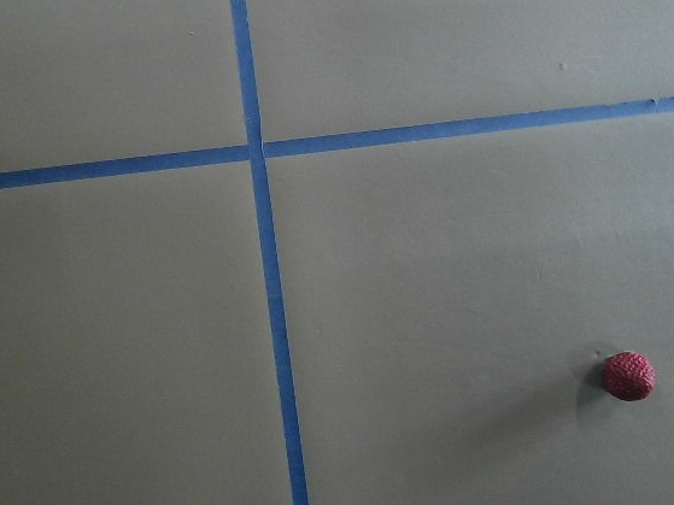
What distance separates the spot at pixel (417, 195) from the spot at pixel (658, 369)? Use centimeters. 19.7
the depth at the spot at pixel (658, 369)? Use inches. 14.7
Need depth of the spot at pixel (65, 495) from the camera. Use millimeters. 342
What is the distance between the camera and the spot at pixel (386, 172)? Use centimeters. 36.0
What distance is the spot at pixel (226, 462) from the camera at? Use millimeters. 350
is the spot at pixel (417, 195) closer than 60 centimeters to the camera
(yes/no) yes
